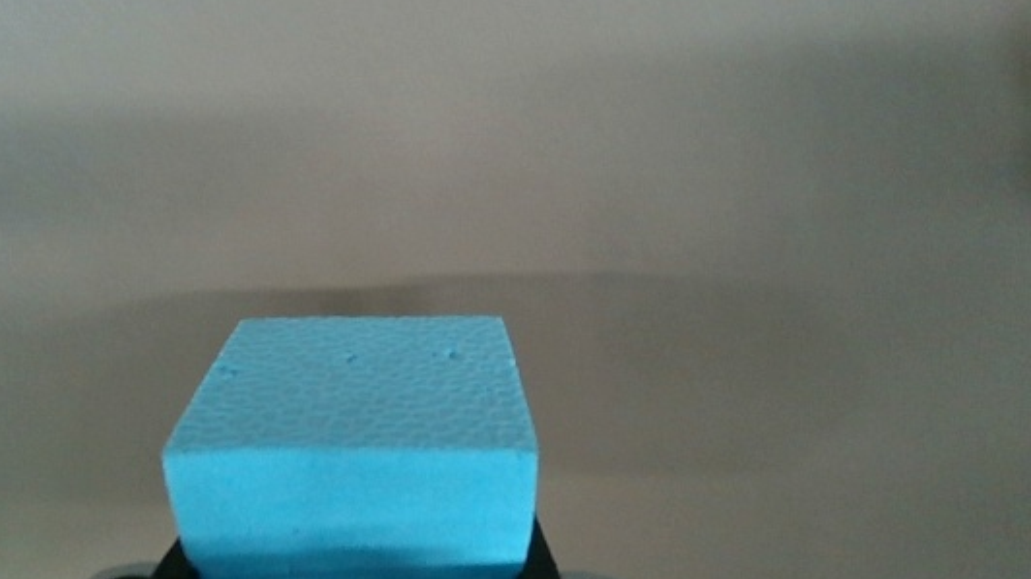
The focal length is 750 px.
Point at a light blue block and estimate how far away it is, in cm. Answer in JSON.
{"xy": [353, 456], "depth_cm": 11.7}
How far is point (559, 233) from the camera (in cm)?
21.0
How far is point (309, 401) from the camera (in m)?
0.130
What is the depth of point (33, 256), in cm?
21.6
